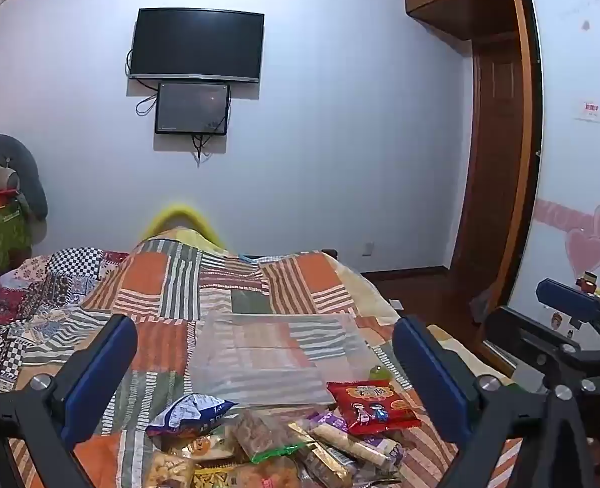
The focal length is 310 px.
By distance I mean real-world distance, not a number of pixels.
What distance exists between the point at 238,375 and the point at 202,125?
1409 millimetres

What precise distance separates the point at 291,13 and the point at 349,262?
172.6cm

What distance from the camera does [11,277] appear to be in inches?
31.66

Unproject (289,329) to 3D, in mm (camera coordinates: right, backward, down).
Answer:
(-19, -636, 180)

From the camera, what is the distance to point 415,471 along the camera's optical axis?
270mm

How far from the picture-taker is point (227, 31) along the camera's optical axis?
1.380 metres

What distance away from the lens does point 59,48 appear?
1108 millimetres

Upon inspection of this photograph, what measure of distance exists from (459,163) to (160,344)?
2546mm

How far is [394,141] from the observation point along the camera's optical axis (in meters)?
2.011

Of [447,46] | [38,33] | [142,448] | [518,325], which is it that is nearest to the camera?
[518,325]

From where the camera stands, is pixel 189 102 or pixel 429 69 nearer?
pixel 189 102

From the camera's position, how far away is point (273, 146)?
1.753 metres

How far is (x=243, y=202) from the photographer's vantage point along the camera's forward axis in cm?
180.2

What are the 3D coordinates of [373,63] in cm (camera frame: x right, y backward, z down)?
(52.9, -178.0, -119.9)

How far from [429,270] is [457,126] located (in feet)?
4.053

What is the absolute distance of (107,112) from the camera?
135.9 centimetres

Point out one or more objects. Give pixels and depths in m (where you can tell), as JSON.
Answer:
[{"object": "patchwork quilt", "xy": [175, 290], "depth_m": 0.783}, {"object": "green-edged clear packet", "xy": [265, 441]}, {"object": "smaller screen", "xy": [192, 107], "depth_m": 1.458}, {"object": "dark television", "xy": [197, 45], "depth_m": 1.354}]

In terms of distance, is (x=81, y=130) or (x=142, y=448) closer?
(x=142, y=448)
